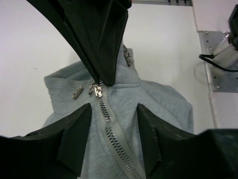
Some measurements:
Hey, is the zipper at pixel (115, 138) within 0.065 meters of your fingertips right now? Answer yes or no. Yes.
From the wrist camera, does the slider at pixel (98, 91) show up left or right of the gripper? Left.
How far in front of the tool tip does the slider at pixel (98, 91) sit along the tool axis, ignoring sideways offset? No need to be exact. 1 centimeter.
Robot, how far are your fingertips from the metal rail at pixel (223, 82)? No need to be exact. 38 centimeters.
